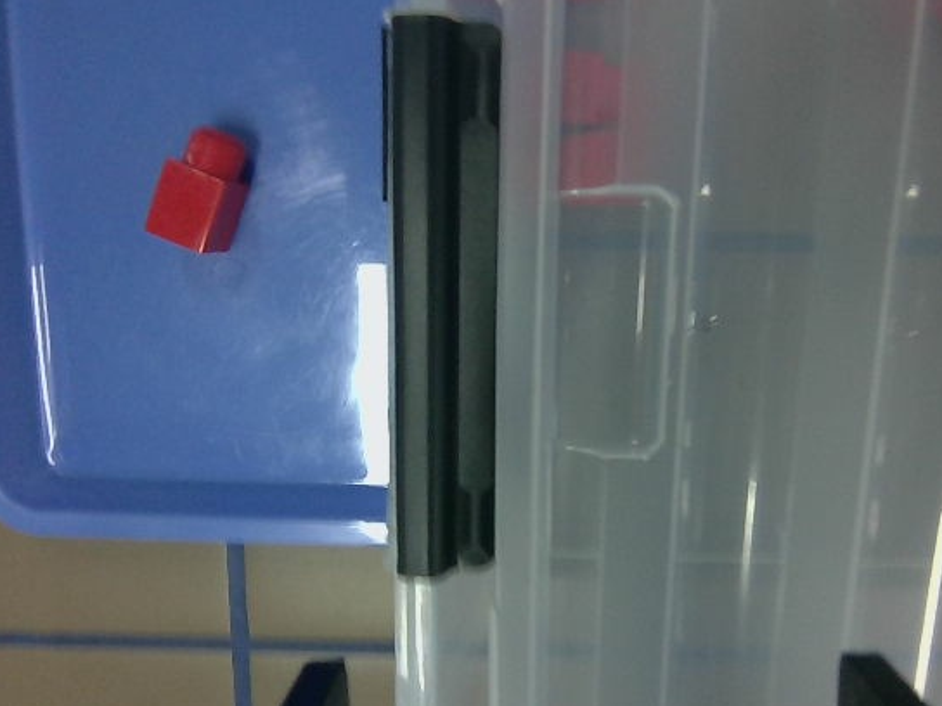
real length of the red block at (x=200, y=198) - 59 mm.
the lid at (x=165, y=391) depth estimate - 434 mm.
